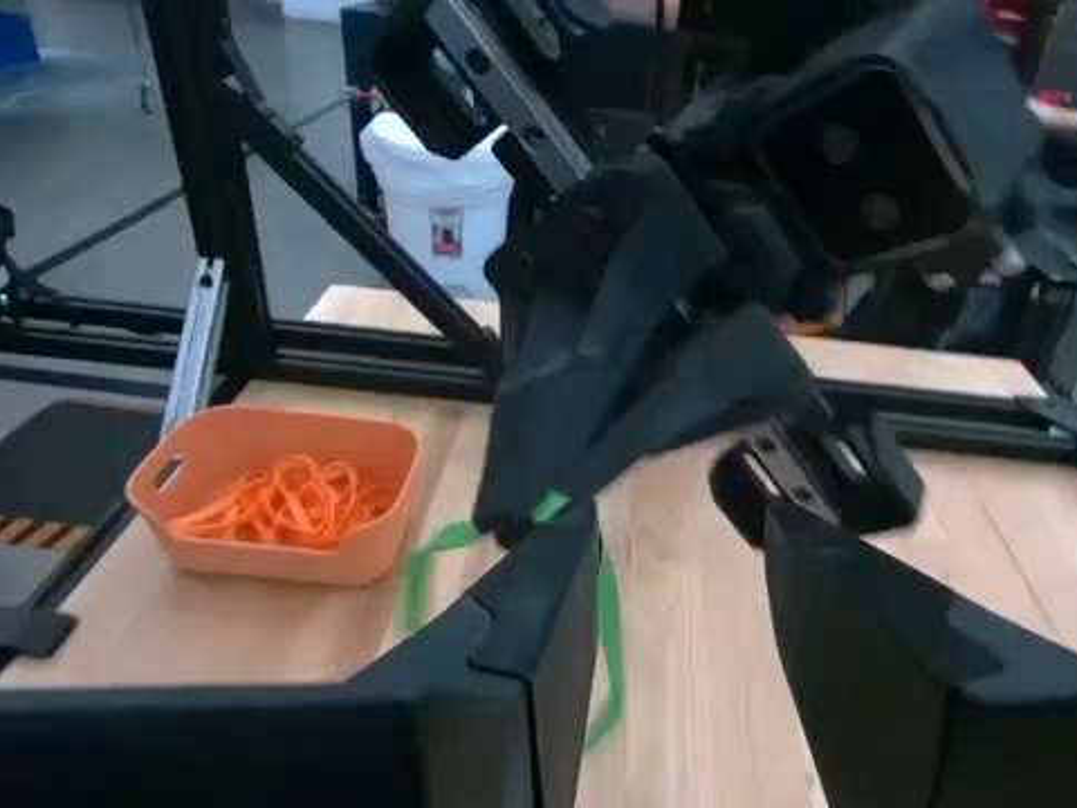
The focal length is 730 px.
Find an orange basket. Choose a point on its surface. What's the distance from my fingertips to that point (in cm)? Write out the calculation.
Where the fingertips would meet: pixel (680, 532), depth ~ 10.9 cm
Orange basket: pixel (227, 445), depth ~ 47.0 cm
Ahead = object depth - fingertip depth = 47.0 - 10.9 = 36.1 cm
Right of the fingertips ~ -25.8 cm
Down from the fingertips ~ 0.5 cm
Total distance = sqrt(ahead**2 + right**2 + down**2) = sqrt(36.1**2 + (-25.8)**2 + 0.5**2) = 44.4 cm
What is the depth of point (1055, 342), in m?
2.112
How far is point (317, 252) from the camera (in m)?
2.601
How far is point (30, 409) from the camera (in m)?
1.823
